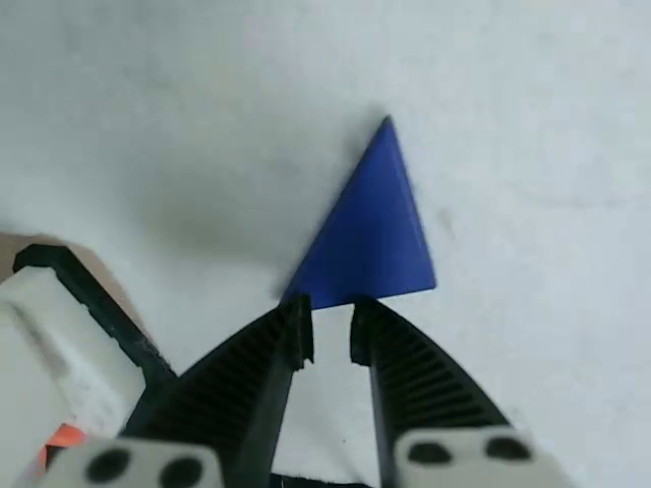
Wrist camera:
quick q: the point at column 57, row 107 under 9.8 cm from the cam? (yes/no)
No
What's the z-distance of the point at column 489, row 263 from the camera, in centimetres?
Estimated at 14 cm.
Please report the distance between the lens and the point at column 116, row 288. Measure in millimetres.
Roughly 155 mm from the viewpoint.
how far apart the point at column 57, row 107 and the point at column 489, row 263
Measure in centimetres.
roughly 13 cm
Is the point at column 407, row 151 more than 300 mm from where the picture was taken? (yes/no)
No
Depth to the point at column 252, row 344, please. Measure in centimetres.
Somewhere near 11 cm.
